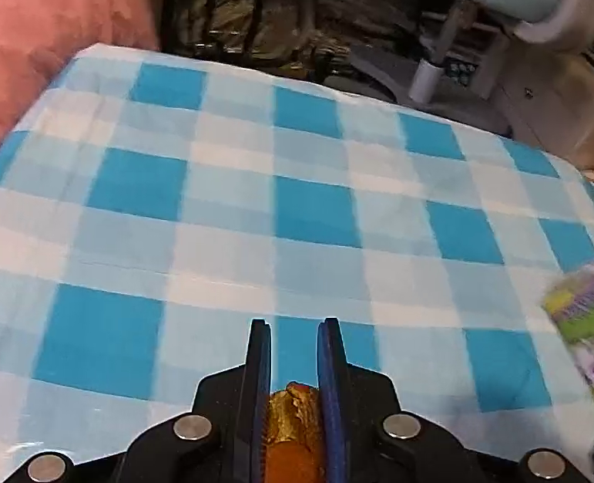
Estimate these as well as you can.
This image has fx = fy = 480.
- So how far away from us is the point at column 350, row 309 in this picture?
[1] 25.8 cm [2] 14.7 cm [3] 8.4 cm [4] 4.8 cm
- 1
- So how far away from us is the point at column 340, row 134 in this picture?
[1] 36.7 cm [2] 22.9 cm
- 1
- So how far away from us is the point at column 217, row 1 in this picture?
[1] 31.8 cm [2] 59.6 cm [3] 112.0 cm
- 3
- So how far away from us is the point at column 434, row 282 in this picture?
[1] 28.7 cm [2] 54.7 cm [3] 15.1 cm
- 1
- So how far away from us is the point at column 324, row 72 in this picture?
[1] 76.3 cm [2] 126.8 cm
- 2
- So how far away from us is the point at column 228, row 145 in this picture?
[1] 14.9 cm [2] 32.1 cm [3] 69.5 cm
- 2
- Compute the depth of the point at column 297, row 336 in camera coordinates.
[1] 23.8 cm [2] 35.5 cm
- 1
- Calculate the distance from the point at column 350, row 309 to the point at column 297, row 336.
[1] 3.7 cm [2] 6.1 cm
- 1
